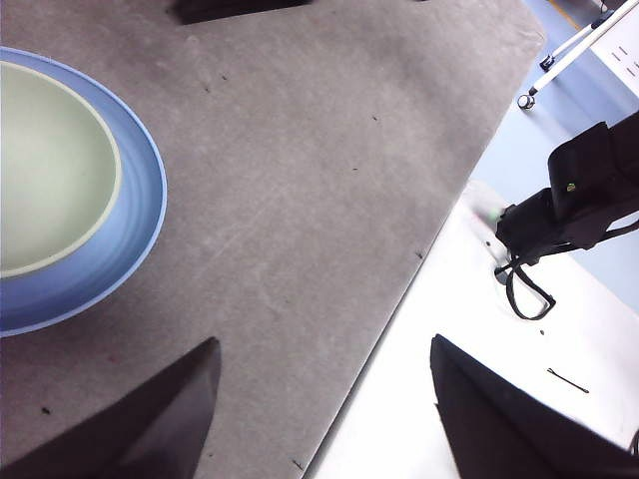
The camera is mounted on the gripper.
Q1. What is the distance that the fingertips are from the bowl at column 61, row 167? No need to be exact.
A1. 232 mm

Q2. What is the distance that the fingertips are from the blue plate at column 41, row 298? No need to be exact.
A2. 186 mm

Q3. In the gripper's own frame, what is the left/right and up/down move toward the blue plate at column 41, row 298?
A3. left 148 mm, then down 40 mm

